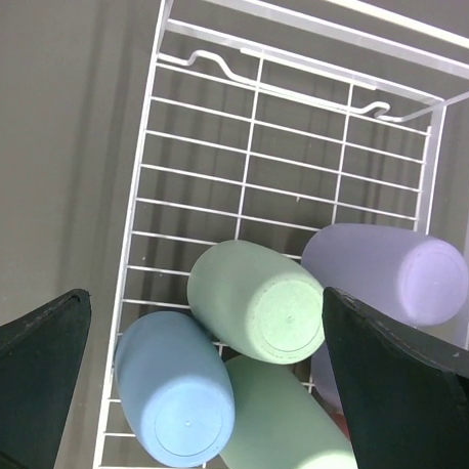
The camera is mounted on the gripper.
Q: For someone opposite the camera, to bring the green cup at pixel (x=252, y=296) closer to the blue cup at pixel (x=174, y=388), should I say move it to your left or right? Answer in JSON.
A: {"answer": "right"}
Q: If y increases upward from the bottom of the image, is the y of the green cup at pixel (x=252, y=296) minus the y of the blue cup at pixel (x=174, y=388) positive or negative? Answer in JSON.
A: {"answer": "positive"}
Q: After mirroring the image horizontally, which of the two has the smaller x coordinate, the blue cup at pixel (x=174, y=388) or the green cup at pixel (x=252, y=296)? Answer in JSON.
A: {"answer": "the green cup"}
